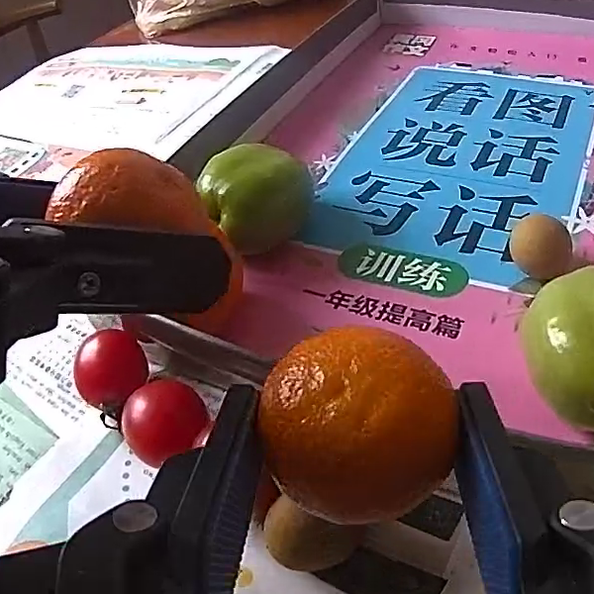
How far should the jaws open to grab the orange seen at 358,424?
~3.6 centimetres

